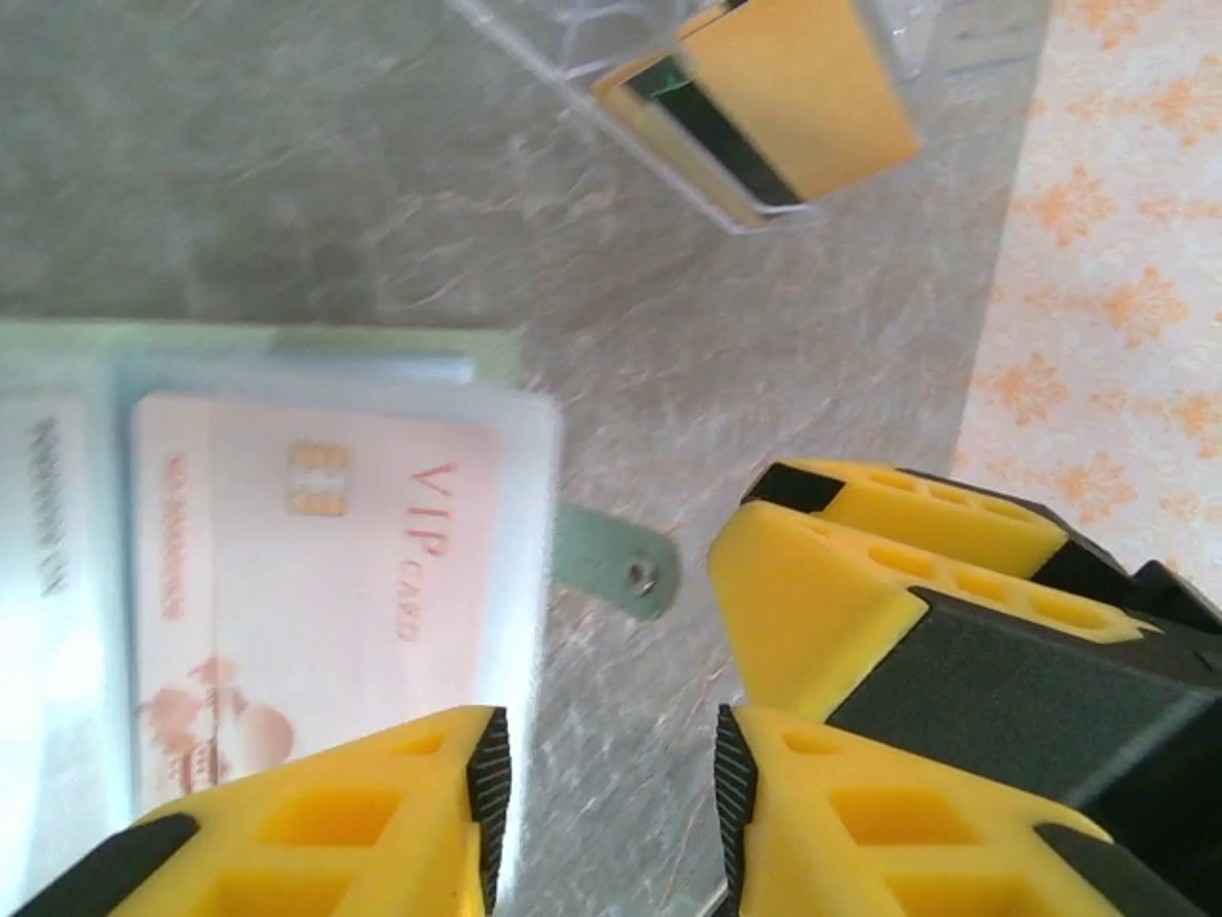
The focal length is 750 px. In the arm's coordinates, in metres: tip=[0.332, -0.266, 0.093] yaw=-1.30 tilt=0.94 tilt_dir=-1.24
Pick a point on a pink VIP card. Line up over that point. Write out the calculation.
Pink VIP card: pixel (325, 593)
Going straight down, the gripper lands at: (303, 576)
Error right in the picture ≈ 0.003 m
Error up in the picture ≈ -0.005 m
Picture right, in the arm's axes = (cos(yaw), sin(yaw)) = (cos(-1.30), sin(-1.30)) = (0.267, -0.964)
Picture up, in the arm's axes = (-sin(yaw), cos(yaw)) = (0.964, 0.267)
Move = error right · picture right + error up · picture up = 0.003 · (0.267, -0.964) + (-0.005) · (0.964, 0.267) = (-0.004, -0.004) m
Goal = tip + move = (0.332, -0.266) + (-0.004, -0.004) = (0.328, -0.270) m
Length of the move = √((-0.004)² + (-0.004)²) = 0.006 m
Lined up before the move (within 0.02 m)? 0.006 < 0.02, so yes
